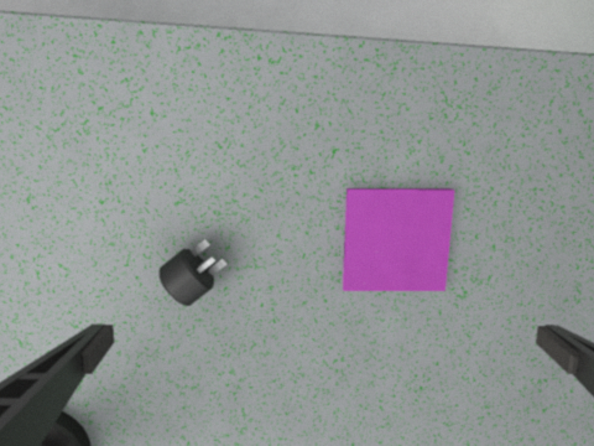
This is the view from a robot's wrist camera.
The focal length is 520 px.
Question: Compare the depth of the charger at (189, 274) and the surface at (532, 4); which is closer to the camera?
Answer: the charger at (189, 274)

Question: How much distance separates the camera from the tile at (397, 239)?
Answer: 44.5 centimetres

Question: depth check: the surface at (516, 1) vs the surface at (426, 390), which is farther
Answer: the surface at (516, 1)

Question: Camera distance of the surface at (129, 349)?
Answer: 46.4 centimetres

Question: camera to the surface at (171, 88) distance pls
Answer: 41.0 centimetres

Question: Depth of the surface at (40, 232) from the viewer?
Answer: 43.3 centimetres

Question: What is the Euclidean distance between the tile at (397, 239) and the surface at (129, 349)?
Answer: 25.9 centimetres

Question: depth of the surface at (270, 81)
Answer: 41.3 centimetres

